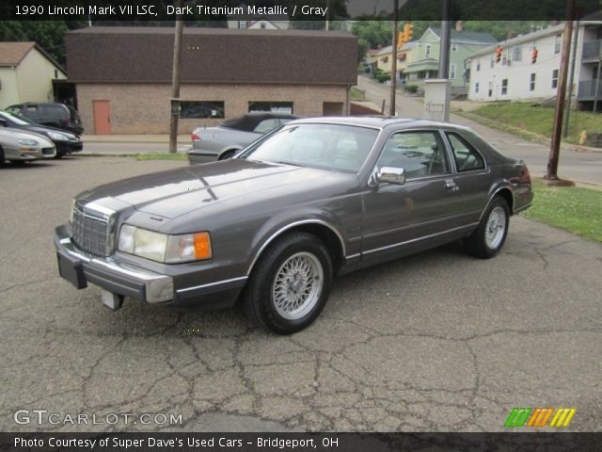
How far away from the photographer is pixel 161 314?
4.06m

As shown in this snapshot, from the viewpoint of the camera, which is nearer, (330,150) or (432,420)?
(432,420)

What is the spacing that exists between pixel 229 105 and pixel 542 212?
25.2m

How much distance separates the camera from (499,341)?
12.5 feet

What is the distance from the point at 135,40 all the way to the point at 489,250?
28.9 metres

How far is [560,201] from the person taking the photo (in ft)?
30.9

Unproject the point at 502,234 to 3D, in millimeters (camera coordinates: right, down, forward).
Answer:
(2352, 93, 6047)

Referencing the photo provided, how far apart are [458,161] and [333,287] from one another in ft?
6.18

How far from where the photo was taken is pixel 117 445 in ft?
8.51

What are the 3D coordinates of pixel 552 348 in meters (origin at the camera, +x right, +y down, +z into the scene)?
(1.80, 0.88, 3.72)

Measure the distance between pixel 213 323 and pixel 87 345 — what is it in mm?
890

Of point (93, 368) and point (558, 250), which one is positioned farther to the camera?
point (558, 250)

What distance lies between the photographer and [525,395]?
3113mm

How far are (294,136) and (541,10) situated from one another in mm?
54858

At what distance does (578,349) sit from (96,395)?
3.25 metres

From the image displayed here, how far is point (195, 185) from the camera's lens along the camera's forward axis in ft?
12.9

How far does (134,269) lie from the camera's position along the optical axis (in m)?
3.25

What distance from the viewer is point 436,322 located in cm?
409

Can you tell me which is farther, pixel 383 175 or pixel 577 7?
pixel 577 7

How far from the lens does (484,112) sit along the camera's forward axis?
42.0 m

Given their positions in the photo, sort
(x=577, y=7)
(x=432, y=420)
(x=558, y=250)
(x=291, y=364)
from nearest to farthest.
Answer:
(x=432, y=420), (x=291, y=364), (x=558, y=250), (x=577, y=7)

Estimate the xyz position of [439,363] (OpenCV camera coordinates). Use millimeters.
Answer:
(927, 914, 3467)

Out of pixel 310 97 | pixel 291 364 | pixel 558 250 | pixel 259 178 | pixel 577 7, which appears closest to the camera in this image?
pixel 291 364
